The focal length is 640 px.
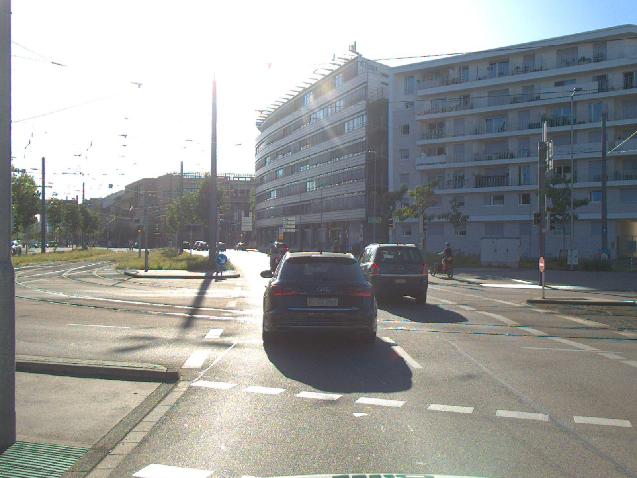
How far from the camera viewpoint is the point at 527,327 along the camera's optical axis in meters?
13.1

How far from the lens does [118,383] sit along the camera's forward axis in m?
7.44

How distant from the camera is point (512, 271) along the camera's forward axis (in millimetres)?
38403

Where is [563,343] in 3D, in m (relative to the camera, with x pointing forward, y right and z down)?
(10.88, 4.22, 1.71)

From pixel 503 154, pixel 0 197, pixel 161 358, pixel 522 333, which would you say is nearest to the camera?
pixel 0 197

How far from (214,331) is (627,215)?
57.2 m

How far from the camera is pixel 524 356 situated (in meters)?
9.36

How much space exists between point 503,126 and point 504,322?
57.8 metres

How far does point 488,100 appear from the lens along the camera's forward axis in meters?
70.6

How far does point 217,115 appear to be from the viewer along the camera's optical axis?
41383 millimetres

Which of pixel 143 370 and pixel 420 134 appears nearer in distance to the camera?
pixel 143 370

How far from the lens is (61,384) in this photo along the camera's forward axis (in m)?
7.44

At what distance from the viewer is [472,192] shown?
69770 mm

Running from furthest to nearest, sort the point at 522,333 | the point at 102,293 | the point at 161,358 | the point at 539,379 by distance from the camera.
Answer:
1. the point at 102,293
2. the point at 522,333
3. the point at 161,358
4. the point at 539,379

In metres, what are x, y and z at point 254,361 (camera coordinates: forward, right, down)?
(8.93, -0.88, 1.61)

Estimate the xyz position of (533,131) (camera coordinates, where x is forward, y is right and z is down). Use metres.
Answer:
(65.39, 22.19, -10.58)

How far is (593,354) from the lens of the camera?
31.5 ft

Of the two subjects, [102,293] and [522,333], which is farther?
[102,293]

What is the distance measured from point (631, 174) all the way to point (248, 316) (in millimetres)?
56497

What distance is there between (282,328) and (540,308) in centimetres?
1023

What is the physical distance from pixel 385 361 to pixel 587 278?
26.3m

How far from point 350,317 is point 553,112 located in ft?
206
